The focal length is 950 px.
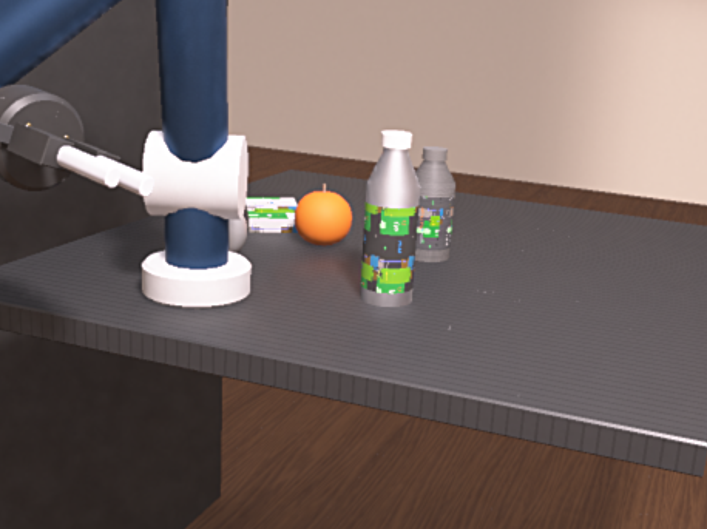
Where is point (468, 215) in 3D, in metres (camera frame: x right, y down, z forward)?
(0.175, -0.075, 1.439)

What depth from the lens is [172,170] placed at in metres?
0.93

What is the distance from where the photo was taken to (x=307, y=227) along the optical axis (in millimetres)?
1188

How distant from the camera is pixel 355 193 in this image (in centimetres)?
154.5

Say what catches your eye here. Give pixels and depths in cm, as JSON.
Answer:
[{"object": "bottle", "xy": [391, 225], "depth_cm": 97.1}, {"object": "box", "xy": [270, 215], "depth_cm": 127.8}]

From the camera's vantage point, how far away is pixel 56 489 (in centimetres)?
144.6

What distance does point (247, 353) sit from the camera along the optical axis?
85.4 cm

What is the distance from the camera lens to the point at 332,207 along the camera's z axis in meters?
1.19

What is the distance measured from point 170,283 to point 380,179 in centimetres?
23.3

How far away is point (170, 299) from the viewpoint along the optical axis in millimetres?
954

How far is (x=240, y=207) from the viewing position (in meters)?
0.96

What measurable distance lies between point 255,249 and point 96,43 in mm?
426

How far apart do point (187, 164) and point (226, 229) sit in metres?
0.08

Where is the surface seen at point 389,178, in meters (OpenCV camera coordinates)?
(0.037, -0.087, 0.963)
